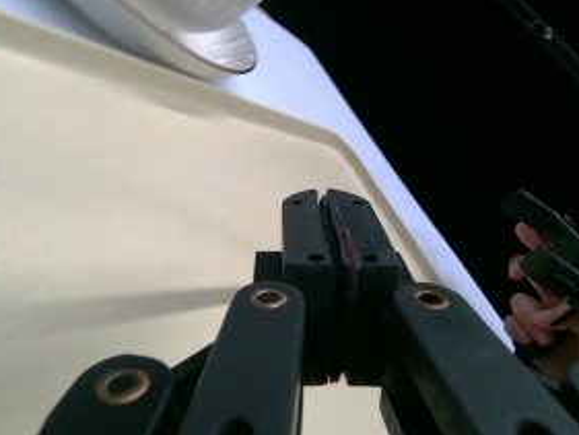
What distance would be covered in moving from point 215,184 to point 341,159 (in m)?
0.219

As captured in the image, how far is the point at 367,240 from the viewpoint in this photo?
0.087 metres

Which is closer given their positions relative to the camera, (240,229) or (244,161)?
(240,229)

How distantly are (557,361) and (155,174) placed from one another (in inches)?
14.25

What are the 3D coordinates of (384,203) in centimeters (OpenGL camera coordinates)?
(8.8, 1.4, -41.8)

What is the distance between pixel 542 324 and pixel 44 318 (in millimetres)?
380

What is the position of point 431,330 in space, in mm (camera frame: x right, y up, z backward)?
(20, -16, -65)

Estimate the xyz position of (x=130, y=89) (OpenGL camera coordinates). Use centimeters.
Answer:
(-7.8, 6.3, -21.7)

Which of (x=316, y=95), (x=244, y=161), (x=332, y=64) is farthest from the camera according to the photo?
(x=332, y=64)

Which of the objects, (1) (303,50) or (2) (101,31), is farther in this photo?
(1) (303,50)

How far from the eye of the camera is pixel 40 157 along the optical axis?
0.497 ft

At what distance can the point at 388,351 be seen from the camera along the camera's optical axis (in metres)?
0.077

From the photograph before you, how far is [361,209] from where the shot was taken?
100mm

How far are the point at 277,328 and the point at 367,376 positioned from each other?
2.6cm

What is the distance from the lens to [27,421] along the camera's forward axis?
0.343ft

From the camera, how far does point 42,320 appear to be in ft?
0.395

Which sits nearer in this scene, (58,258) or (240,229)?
(58,258)

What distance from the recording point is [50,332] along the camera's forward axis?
0.120 m

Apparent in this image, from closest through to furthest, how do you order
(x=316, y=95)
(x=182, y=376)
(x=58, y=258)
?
(x=182, y=376), (x=58, y=258), (x=316, y=95)

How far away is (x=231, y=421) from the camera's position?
0.049 metres

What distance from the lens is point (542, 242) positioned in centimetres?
40.0

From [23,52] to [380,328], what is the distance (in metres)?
0.174

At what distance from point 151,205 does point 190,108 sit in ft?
0.299
